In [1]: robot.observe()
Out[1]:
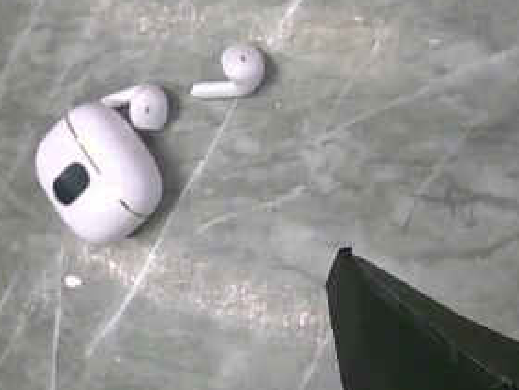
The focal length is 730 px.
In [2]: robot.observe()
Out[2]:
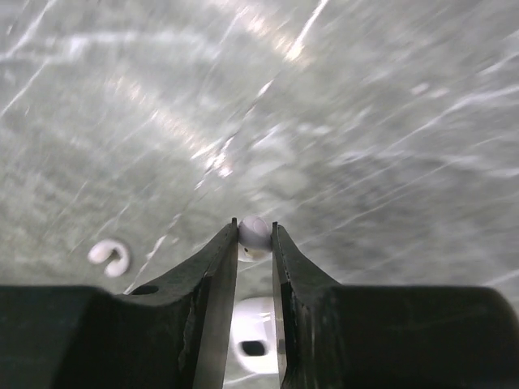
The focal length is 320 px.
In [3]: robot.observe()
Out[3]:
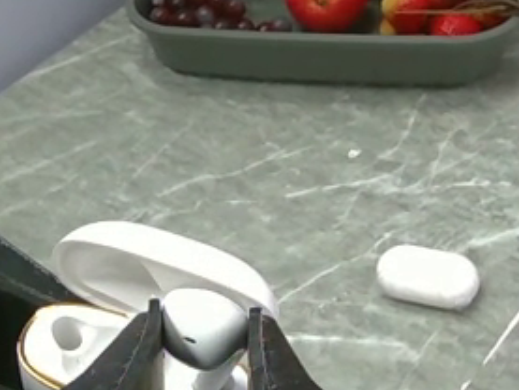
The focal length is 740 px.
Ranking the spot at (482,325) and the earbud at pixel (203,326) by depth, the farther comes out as the spot at (482,325).
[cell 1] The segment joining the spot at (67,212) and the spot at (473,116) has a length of 6.0 in.
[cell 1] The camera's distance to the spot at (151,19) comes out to 11.4 in.
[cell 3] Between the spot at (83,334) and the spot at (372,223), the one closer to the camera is the spot at (83,334).
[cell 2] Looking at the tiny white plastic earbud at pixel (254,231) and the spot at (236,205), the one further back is the spot at (236,205).
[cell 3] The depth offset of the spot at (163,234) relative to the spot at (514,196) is -15.3 in.
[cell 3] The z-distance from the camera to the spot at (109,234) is 6.5 in.
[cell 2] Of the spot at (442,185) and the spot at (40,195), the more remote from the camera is the spot at (40,195).
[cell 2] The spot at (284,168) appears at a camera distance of 7.7 in.
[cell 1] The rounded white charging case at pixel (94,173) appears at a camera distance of 10.8 in.
